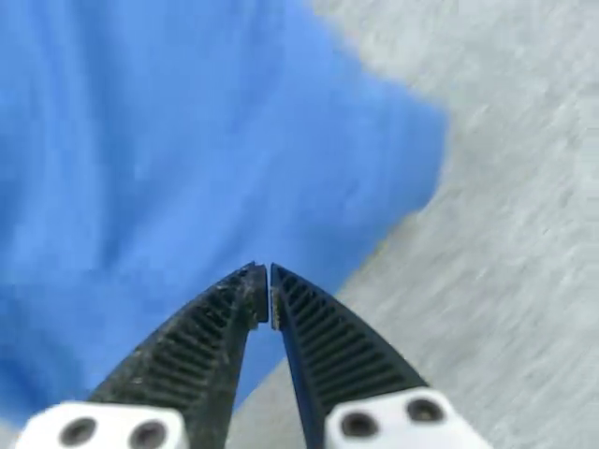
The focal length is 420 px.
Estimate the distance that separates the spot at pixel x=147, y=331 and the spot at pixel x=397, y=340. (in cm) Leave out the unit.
12.2
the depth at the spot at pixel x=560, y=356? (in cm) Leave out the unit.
25.0
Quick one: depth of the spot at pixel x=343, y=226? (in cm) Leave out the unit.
19.9
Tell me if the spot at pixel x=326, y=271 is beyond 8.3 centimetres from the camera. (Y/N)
Y
